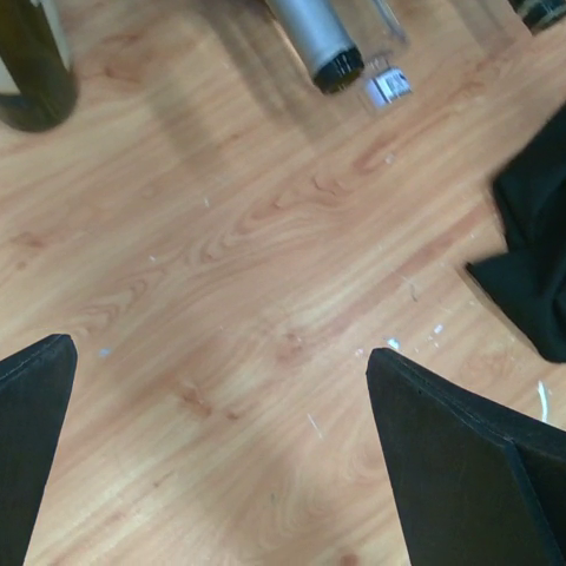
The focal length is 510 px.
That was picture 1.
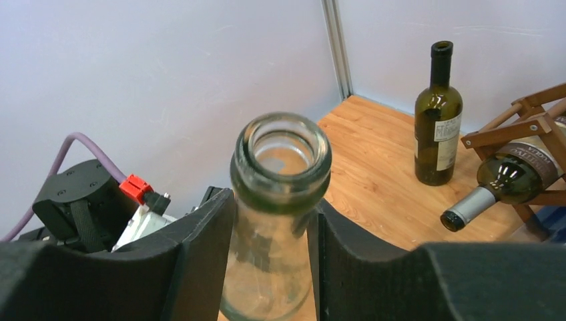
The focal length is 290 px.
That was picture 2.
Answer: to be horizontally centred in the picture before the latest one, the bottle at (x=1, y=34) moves right.
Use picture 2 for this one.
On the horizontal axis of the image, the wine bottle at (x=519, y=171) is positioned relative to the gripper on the right.
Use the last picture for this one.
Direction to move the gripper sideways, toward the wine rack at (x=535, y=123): right.
